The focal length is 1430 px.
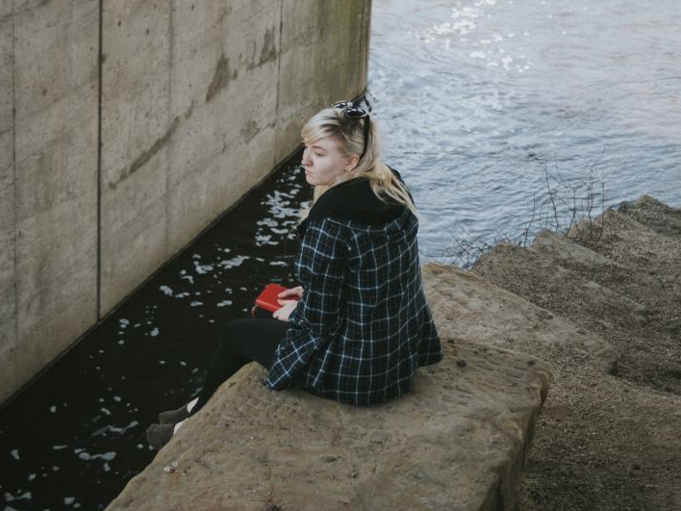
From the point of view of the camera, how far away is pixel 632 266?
10.2m

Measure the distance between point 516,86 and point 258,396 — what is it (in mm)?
10070

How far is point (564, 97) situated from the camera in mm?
15330

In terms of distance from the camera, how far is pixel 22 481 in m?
8.08

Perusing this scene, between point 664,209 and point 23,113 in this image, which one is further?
point 664,209

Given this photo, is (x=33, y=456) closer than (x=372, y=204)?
No

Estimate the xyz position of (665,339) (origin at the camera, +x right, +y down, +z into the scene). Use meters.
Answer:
(1.95, 0.50, 8.72)

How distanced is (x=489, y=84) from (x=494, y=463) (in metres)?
10.3

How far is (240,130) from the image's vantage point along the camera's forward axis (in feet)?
37.9

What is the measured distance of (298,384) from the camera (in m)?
5.96

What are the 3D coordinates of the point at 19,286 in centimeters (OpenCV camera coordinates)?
(-190, 18, 844)

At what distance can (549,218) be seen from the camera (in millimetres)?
12463

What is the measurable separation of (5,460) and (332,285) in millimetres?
3300

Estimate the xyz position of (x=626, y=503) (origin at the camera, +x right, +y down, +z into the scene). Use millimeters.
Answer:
(1194, 1037, 6029)

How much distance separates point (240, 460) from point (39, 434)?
10.6ft

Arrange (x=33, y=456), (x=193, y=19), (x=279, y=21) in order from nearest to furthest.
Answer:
(x=33, y=456)
(x=193, y=19)
(x=279, y=21)

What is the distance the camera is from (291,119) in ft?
41.8

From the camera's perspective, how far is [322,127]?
5.59 metres

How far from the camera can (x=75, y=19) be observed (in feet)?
27.6

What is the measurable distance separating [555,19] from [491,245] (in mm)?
6276

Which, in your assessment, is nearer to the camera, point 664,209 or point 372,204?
point 372,204

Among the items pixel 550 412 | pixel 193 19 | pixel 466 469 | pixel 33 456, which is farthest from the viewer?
pixel 193 19

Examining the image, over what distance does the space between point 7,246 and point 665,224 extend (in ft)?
18.6
